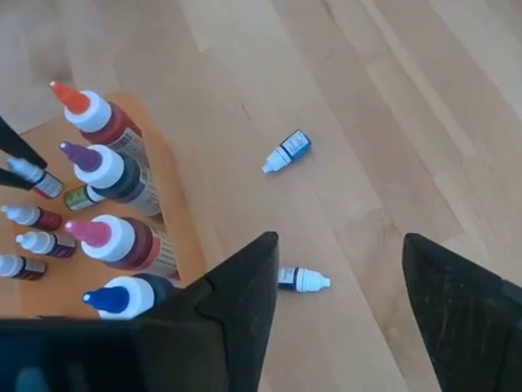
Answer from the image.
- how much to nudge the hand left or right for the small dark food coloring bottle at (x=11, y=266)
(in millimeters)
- 253 mm left
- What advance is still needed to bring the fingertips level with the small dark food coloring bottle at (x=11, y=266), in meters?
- 0.151 m
